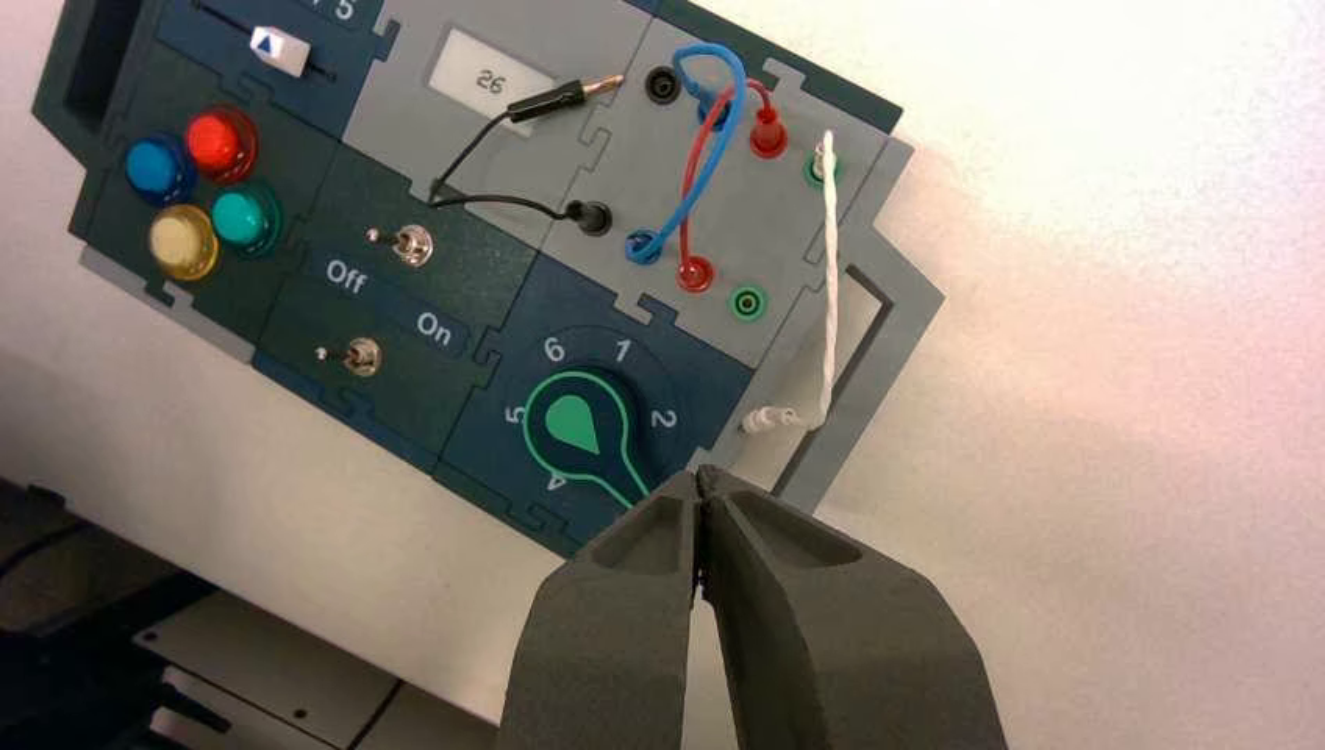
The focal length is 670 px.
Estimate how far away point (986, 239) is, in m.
0.31
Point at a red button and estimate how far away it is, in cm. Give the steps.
Pixel: (222, 133)
Endpoints: (196, 160), (253, 128)
Span in pixels = sqrt((253 - 196)^2 + (160 - 128)^2) = 65 px
True span ≈ 2.8 cm
Depth = focal length * true span / span in pixels = 670 * 2.8 / 65 = 28.9 cm
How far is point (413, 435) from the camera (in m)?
0.29
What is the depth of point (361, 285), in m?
0.29
